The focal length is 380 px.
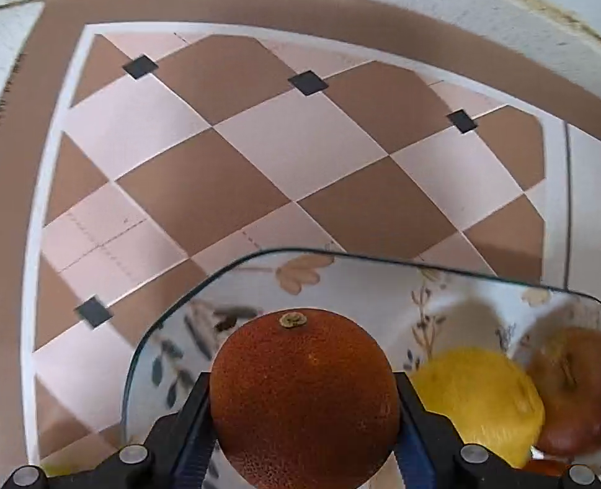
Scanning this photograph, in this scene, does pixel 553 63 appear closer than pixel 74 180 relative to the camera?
No

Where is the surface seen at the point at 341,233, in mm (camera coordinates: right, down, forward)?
(18, -5, 170)

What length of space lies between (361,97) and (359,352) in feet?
0.438

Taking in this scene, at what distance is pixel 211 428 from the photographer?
0.090m

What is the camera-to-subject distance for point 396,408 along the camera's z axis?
87mm

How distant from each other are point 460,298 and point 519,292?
0.101ft

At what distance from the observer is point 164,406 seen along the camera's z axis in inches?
5.35

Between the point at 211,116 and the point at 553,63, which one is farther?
the point at 553,63

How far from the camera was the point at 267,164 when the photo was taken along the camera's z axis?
0.167m

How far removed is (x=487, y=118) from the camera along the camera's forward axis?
0.185m

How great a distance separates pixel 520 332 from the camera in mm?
168

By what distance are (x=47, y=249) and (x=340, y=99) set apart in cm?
15.6

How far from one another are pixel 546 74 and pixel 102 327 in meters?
0.294

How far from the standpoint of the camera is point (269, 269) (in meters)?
0.141

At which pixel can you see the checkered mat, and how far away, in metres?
[236,157], 0.166 metres

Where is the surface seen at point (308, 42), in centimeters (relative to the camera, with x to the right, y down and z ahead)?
(0.4, -10.3, 17.4)

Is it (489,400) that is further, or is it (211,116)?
(211,116)

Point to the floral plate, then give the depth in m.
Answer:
[236, 282], 0.139 m

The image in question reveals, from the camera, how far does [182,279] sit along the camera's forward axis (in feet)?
0.522
